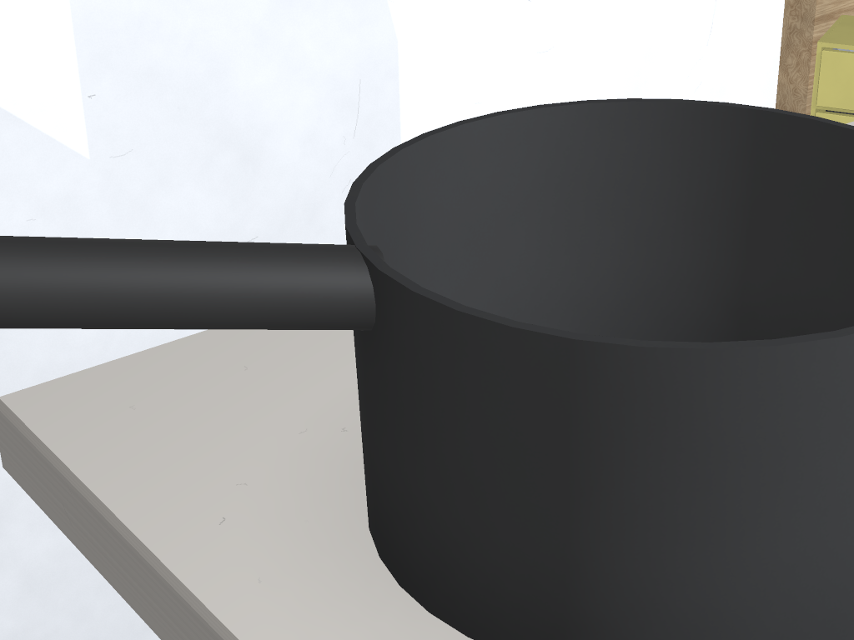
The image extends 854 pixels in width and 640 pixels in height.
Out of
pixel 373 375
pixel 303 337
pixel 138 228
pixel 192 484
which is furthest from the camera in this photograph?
pixel 138 228

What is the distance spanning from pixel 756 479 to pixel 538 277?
16.5 cm

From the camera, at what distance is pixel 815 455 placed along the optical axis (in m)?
0.339

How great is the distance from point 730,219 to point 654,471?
0.163 metres

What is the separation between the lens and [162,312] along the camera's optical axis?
353 mm

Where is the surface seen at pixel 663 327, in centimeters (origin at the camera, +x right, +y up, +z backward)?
(7.9, -0.3, -50.3)

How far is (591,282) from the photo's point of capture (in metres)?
0.496

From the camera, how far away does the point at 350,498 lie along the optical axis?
444 mm

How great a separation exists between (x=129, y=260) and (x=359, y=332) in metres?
0.068

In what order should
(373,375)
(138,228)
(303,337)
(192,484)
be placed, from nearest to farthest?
(373,375) < (192,484) < (303,337) < (138,228)

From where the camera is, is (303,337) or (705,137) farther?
(303,337)

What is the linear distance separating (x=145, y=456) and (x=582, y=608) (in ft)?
0.548

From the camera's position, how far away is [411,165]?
442 millimetres

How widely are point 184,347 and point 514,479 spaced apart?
212 millimetres

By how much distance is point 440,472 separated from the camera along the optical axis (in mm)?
368

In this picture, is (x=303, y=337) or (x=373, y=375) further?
(x=303, y=337)

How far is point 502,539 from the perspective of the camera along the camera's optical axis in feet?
1.190

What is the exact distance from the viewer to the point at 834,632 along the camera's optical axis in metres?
0.369

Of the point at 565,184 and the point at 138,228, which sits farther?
the point at 138,228

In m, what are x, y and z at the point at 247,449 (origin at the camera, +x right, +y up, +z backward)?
(-0.056, -0.041, -0.470)

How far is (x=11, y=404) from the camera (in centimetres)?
49.9

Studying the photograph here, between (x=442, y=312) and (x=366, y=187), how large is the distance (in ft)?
0.267

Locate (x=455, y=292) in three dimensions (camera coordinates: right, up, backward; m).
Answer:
(0.009, 0.009, -0.475)
